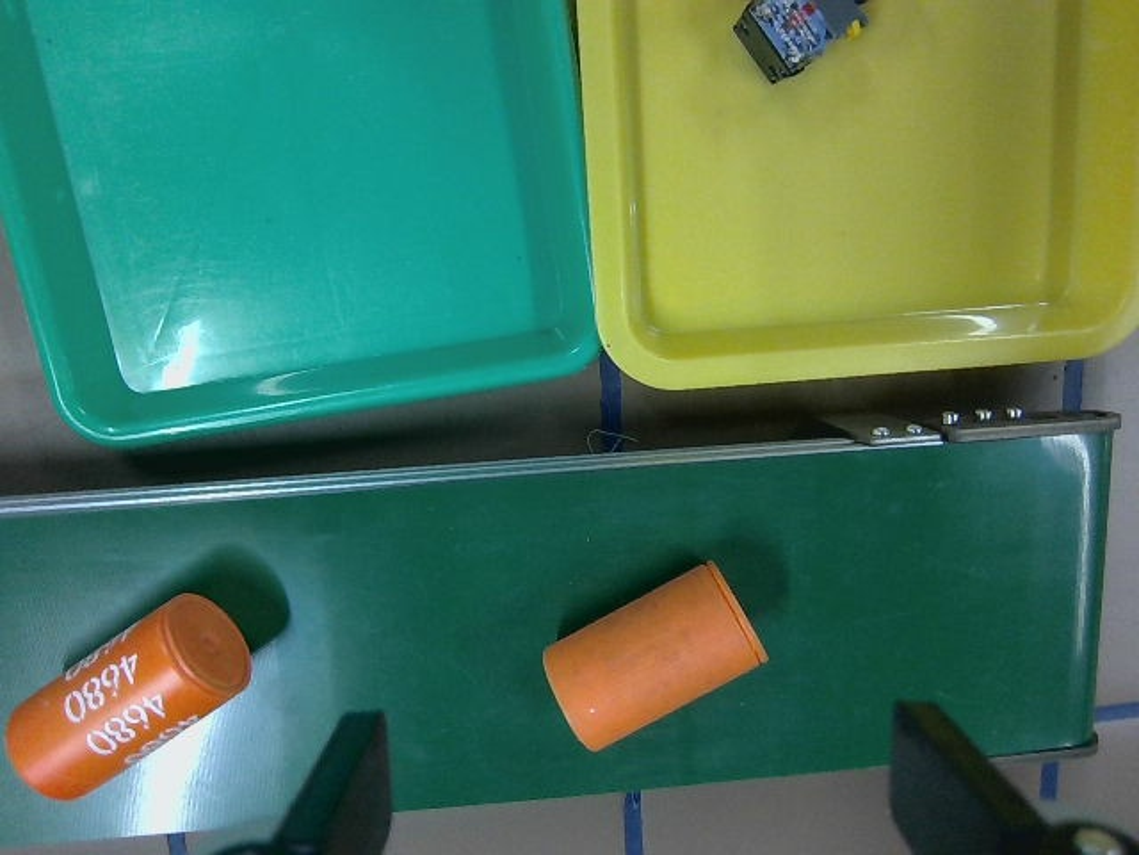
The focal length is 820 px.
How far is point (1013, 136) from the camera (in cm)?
39.0
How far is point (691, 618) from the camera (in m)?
0.328
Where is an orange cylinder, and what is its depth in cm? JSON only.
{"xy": [180, 663], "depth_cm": 31.2}
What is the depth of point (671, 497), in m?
0.346
